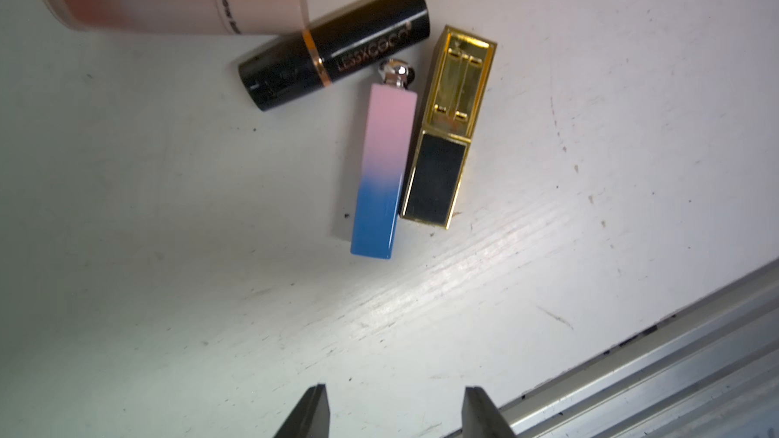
Q1. Suppose you drive the end effector forward by 9.8 cm. Would you still come up short of the lipstick located at (331, 50)?
A: No B: Yes
A1. A

Q2. Is the target, the pale pink tube located at (152, 7), left or right of where the fingers are?
A: left B: right
A2. A

Q3. How far do I shift left or right to line up with the lipstick located at (331, 50)?
A: left: 3.0 cm B: right: 3.0 cm
A3. A

Q4. How should the TCP move vertically in its camera image, up or down, to point straight at the pale pink tube located at (152, 7)?
A: down B: up
A4. B

